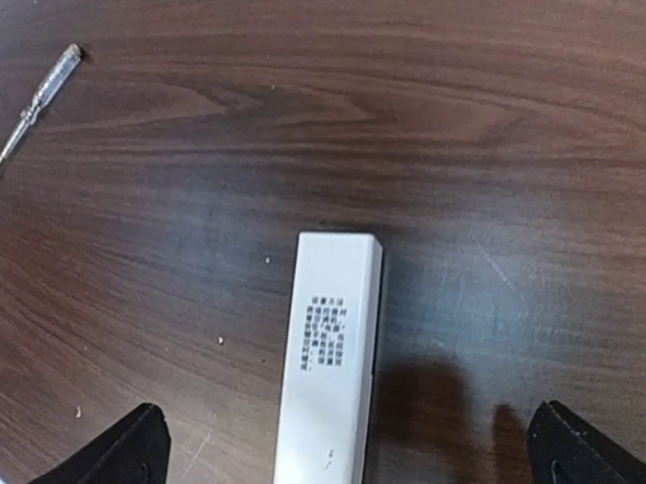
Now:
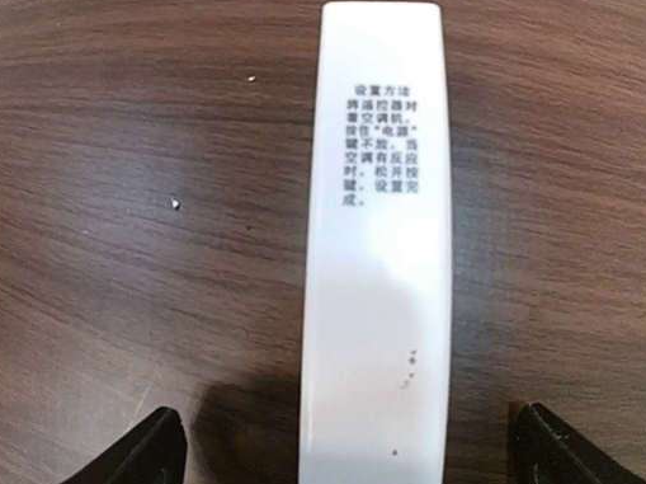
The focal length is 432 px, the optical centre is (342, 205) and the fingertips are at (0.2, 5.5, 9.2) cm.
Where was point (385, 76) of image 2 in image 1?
[329, 291]
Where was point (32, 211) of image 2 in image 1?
[130, 330]
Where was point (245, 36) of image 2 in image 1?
[265, 226]
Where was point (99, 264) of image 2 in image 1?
[174, 371]
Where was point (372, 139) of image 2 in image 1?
[319, 332]
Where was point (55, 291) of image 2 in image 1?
[145, 383]
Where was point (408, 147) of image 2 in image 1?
[338, 339]
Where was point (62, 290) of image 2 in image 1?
[151, 383]
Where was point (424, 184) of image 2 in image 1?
[345, 361]
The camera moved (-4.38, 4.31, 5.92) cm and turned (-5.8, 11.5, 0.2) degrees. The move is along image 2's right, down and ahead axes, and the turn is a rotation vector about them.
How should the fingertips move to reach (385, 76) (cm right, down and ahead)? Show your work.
Same point in image 1: (329, 291)
Lens distortion: small
Corrected for the turn = (329, 291) rotated by (5.8, -11.5, -0.2) degrees = (242, 248)
Disparity in y = 248 - 76 = 172 px
Pixels from centre = 248 - 205 = 43 px
Depth = (focal length * move down - pixels from centre * move ahead) / disparity = (432 * 4.31 - 43 * 5.92) / 172 = (1861.92 - 254.56) / 172 = 1607.36 / 172 = 9.3 cm
Right of the camera = (x - centre x) * depth / focal length = (385 - 342) * 9.3 / 432 = 0.9 cm
Down from the camera = (y - centre y) * depth / focal length = (76 - 205) * 9.3 / 432 = -2.8 cm
From the fingertips = (right, down, depth) - fingertips = (0.9, -2.8, 9.3) - (0.2, 5.5, 9.2) = (0.7, -8.3, 0.1) cm
Would closing now pinch that exact spot? no
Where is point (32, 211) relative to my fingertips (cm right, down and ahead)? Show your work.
Same point in image 1: (130, 330)
Lens distortion: too large to triangulate
Estimated depth ≈ 11.6 cm
Right of the camera ≈ -10.2 cm
Down from the camera ≈ 0.2 cm
From the fingertips = (right, down, depth) - fingertips = (-10.2, 0.2, 11.6) - (0.2, 5.5, 9.2) = (-10.4, -5.3, 2.4) cm
Would closing now pinch that exact spot? no
